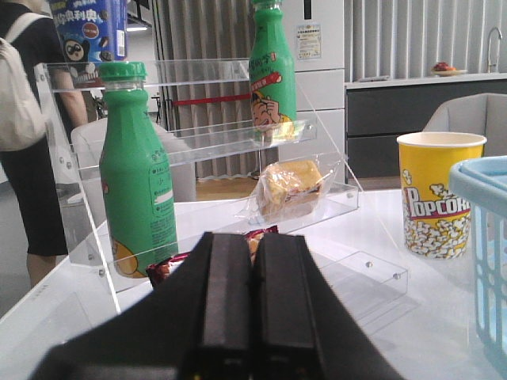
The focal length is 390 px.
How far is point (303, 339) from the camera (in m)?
0.07
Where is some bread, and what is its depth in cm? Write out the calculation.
Position in the image: (289, 185)
Edges: (256, 193), (320, 187)
Apparent size = sqrt((320 - 256)^2 + (193 - 187)^2) = 64 px
Actual size ≈ 7.9 cm
Depth = focal length * actual size / apparent size = 390 * 7.9 / 64 = 48.1 cm
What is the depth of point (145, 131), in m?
0.37
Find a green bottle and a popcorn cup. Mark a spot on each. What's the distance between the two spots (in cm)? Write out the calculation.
Green bottle: pixel (135, 161), depth ≈ 35.7 cm
Popcorn cup: pixel (436, 214), depth ≈ 56.0 cm
Difference across the image ≈ 37.6 cm
Depth difference = 56.0 - 35.7 = 20.3 cm
Total distance = sqrt(difference across the image^2 + depth difference^2) = sqrt(37.6^2 + 20.3^2) = 42.7 cm
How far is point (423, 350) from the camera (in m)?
0.40
